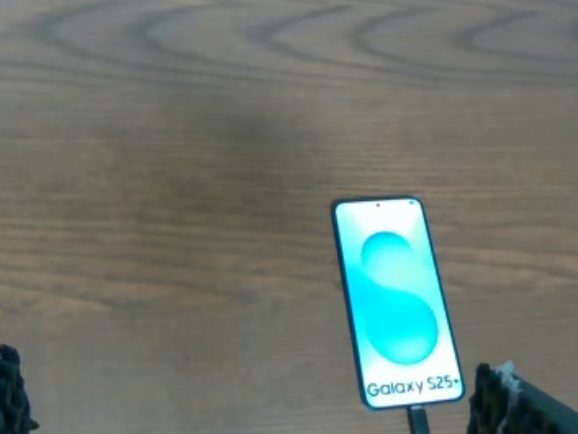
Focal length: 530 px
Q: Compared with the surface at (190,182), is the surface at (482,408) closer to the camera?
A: Yes.
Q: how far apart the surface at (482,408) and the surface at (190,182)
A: About 345 mm.
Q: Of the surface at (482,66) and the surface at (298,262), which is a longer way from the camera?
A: The surface at (482,66).
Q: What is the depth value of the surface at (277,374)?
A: About 376 mm.
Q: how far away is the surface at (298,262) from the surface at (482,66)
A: About 275 mm.
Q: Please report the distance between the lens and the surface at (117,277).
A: About 381 mm.
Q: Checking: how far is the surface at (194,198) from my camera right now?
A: About 415 mm.
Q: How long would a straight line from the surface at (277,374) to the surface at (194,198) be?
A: About 147 mm.
